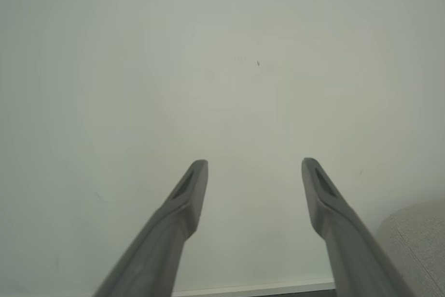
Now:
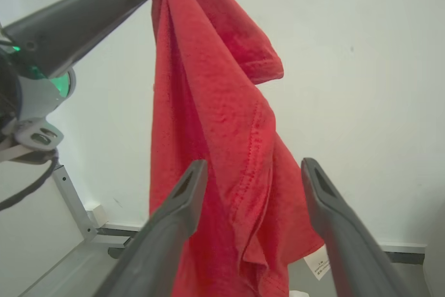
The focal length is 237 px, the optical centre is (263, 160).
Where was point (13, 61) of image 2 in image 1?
moved
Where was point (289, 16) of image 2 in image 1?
[179, 26]
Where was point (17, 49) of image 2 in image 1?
out of view
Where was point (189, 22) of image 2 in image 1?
out of view
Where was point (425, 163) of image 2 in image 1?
[354, 190]
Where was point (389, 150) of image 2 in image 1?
hidden
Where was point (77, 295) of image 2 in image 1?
out of view
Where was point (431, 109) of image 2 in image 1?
[351, 131]
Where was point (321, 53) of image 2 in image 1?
[224, 71]
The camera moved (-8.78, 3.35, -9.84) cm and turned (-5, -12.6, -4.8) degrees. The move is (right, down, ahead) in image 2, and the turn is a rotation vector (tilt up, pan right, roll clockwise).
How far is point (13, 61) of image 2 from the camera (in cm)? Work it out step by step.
Same point in image 1: it moved, so can't triangulate
Estimated depth ≈ 10.4 cm
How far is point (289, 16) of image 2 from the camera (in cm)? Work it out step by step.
Same point in image 1: (179, 26)
Lens distortion: small
Without the rotation = (179, 26) rotated by (5, 12.6, 4.8) degrees = (243, 0)
Disparity in x = 243 − 289 = -46 px
Pixels from centre = 243 − 263 = -20 px
Depth = (focal length × move right − pixels from centre × move ahead) / disparity = (237 × (-8.78) − (-20) × (-9.84)) / (-46) = (-2080.86 − 196.8) / (-46) = -2277.66 / (-46) = 49.5 cm
